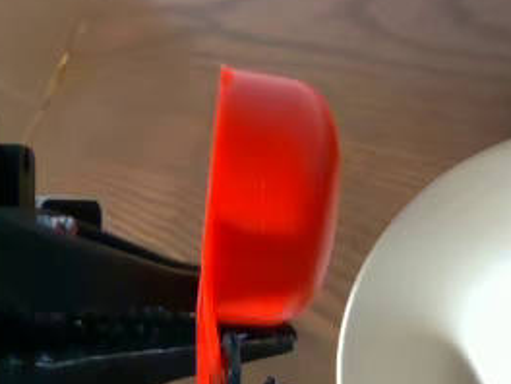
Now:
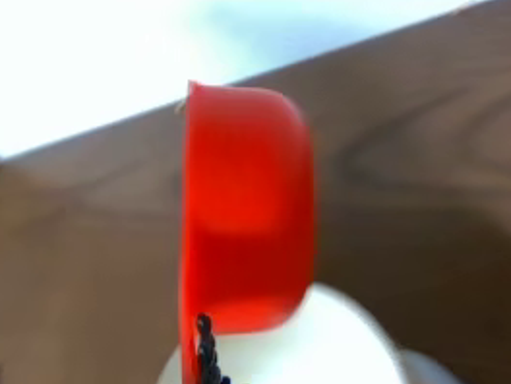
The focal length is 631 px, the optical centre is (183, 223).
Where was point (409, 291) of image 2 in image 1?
out of view
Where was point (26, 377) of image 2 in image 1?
[127, 214]
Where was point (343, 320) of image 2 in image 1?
out of view
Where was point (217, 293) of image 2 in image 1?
on the gripper
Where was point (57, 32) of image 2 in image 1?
out of view
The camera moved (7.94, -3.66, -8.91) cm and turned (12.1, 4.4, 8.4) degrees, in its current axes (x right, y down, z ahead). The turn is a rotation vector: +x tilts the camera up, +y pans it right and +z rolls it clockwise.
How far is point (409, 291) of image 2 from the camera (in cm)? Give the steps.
Match in image 1: out of view, so can't triangulate
Estimated depth ~ 37.6 cm
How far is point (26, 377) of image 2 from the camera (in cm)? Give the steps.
Match in image 1: (127, 214)
Lens distortion: small
Corrected for the turn = (127, 214) rotated by (-12.1, -4.4, -8.4) degrees = (85, 361)
Shift in x = 85 - 26 = 59 px
Pixels from centre = 85 - 183 = -98 px
Depth = (focal length * move right - pixels from centre * move ahead) / shift = (631 * 7.94 - (-98) * (-8.91)) / 59 = (5010.14 - 873.18) / 59 = 4136.96 / 59 = 70.1 cm
